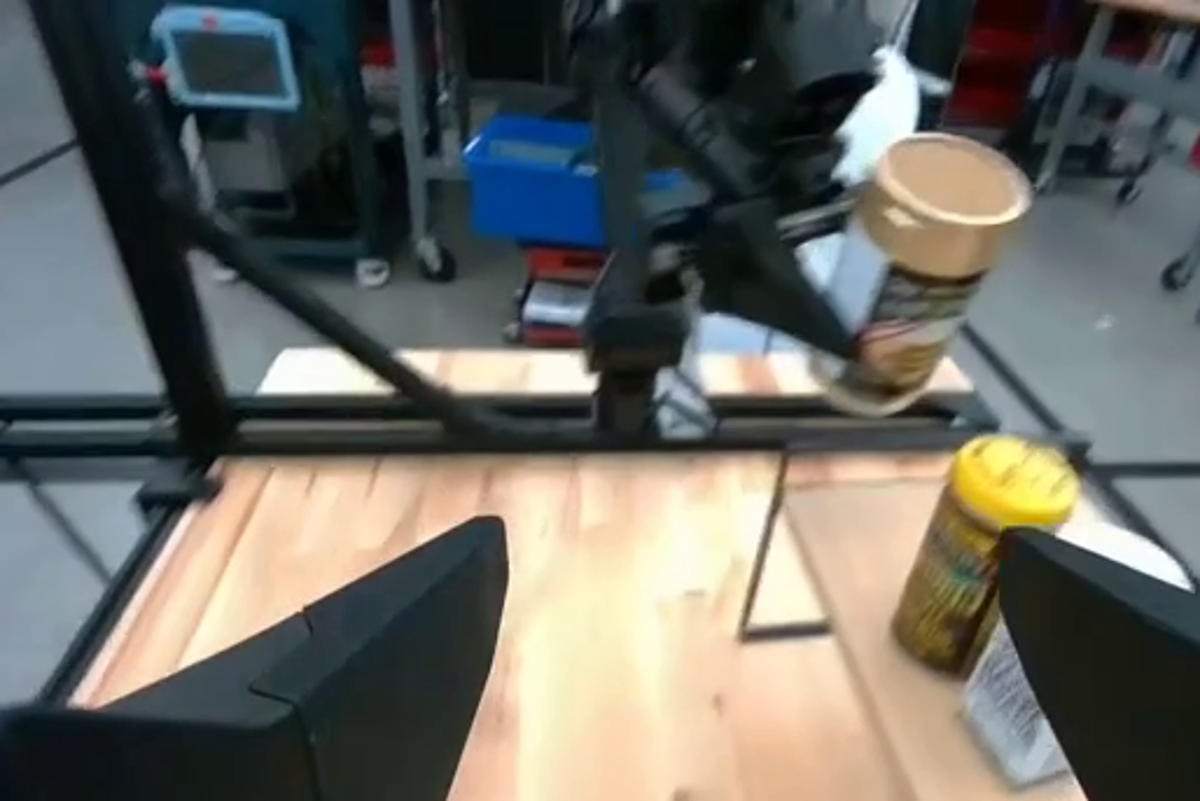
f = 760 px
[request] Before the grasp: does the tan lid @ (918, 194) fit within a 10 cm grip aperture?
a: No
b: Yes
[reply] b
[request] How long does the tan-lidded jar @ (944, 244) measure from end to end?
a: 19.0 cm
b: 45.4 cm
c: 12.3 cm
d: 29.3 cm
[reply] c
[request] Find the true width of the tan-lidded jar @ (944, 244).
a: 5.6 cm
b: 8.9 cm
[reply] a
